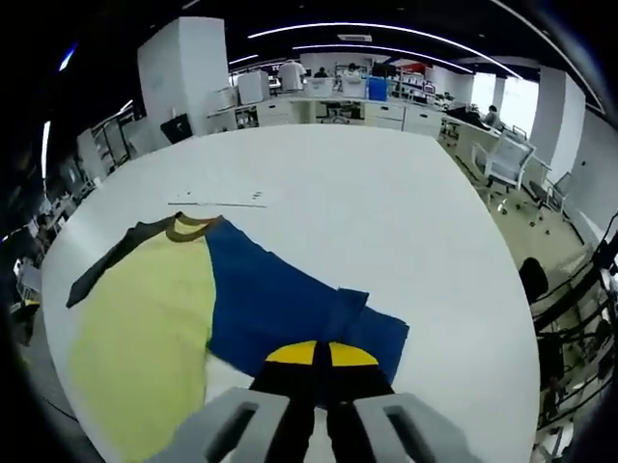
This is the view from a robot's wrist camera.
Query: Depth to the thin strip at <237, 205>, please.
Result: The thin strip at <237, 205> sits about 14.0 inches away.
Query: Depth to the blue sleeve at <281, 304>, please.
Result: The blue sleeve at <281, 304> sits about 8.5 inches away.
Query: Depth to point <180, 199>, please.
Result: Point <180, 199> sits about 15.8 inches away.
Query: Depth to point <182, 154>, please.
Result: Point <182, 154> sits about 26.6 inches away.
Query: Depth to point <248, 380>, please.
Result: Point <248, 380> sits about 6.3 inches away.
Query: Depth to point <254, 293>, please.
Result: Point <254, 293> sits about 8.8 inches away.
